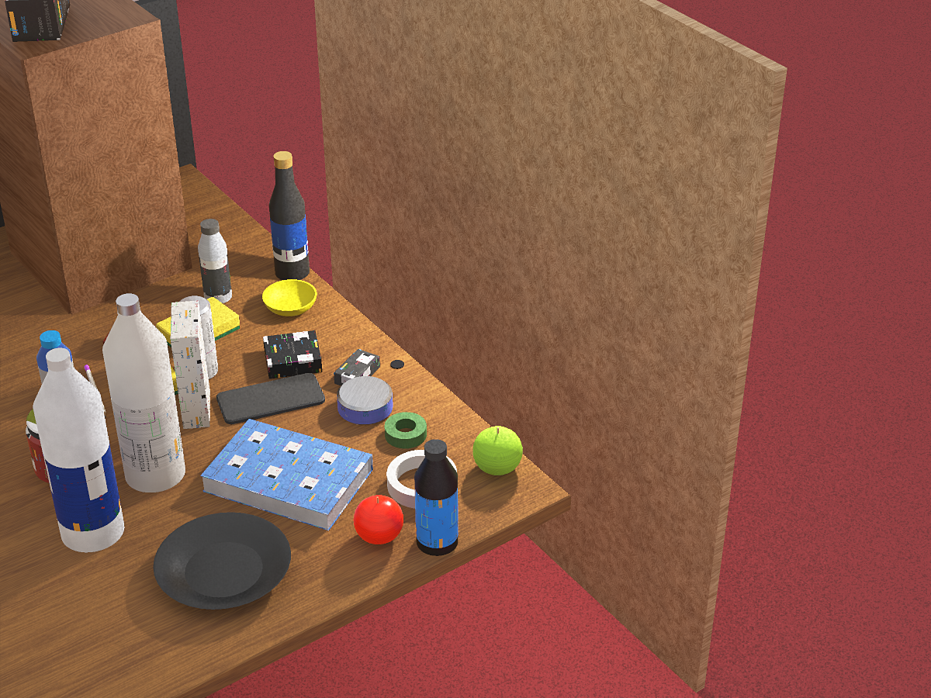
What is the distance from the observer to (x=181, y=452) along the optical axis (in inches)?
90.07

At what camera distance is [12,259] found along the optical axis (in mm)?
2762

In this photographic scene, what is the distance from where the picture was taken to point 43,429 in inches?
81.03

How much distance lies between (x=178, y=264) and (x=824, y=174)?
2108 mm

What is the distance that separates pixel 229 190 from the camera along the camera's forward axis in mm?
4150

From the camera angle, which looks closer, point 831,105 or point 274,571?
point 274,571

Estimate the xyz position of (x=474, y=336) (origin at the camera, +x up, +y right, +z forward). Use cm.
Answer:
(2.4, 1.7, 298.7)

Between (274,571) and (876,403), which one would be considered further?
(876,403)

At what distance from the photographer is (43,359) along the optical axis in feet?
7.815

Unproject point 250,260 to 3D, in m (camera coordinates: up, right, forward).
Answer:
(0.154, -0.377, 2.757)

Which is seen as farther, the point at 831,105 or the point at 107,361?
the point at 831,105

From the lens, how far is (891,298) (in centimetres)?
374.7

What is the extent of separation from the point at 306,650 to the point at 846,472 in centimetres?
118.2

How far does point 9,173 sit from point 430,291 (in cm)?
84.7

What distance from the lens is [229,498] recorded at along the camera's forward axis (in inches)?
89.17

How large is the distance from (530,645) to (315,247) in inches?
55.65

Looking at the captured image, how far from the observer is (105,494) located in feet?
7.019
